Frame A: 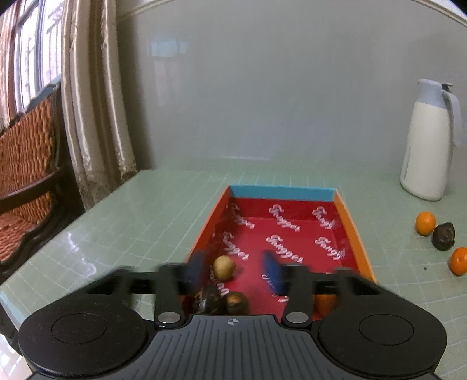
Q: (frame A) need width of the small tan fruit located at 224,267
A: approx. 1 in
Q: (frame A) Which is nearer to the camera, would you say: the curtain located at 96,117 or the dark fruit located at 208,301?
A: the dark fruit
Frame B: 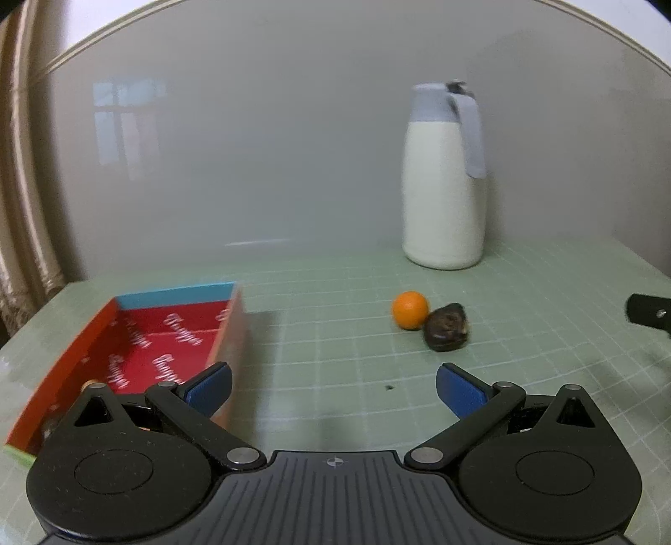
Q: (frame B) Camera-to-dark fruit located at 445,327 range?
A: approx. 11 in
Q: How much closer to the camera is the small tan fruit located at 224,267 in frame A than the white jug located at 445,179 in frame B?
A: 6 in
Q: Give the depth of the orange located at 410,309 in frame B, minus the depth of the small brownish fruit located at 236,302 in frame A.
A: 5 in
